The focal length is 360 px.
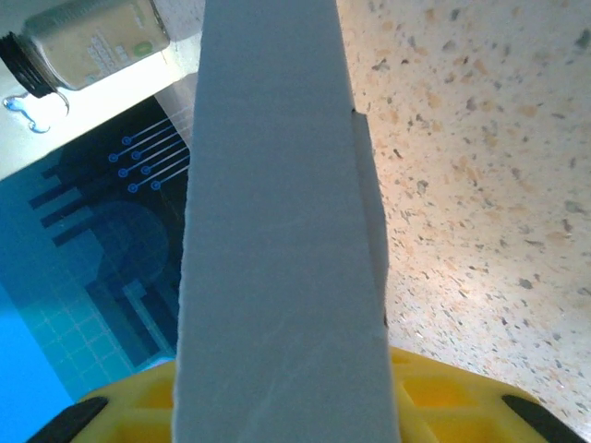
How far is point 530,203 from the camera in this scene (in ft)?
0.247

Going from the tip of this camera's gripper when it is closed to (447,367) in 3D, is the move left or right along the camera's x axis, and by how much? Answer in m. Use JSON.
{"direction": "right", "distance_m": 0.029}

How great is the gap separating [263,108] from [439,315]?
119 millimetres

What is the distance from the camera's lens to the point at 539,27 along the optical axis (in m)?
0.055

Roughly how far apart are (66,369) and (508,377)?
716 mm

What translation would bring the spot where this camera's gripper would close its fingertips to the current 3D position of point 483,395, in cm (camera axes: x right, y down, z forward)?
(3.2, -0.5, -3.0)

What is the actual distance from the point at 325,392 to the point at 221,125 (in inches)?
1.74

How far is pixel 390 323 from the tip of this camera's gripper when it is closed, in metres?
0.131

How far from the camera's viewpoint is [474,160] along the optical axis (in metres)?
0.082

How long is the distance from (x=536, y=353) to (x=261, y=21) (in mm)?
113

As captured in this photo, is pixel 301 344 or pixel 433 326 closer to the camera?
pixel 301 344

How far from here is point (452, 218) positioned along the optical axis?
0.102 meters

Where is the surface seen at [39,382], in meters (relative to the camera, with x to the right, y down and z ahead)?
(-0.442, 0.270, 0.613)

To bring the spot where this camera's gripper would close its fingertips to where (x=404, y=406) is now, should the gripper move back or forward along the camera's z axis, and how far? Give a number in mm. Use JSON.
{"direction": "back", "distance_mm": 33}

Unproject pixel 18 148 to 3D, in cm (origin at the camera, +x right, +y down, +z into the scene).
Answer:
(-25.5, -7.1, 32.8)

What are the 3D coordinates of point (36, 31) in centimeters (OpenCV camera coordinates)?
(-17.0, -12.7, 23.4)

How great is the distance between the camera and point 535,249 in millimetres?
82

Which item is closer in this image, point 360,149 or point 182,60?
point 360,149

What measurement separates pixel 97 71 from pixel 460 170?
0.273 m

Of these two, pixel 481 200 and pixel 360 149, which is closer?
pixel 360 149

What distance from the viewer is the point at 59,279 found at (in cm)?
64.9

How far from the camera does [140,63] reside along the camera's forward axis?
1.097 ft

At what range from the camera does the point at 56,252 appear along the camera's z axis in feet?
2.156

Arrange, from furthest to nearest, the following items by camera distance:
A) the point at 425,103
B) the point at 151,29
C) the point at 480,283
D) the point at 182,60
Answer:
the point at 182,60, the point at 151,29, the point at 480,283, the point at 425,103

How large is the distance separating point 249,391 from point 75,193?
76.2 cm

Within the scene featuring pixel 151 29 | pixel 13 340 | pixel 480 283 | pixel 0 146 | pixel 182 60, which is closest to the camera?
pixel 480 283

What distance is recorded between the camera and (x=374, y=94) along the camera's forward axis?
100 millimetres
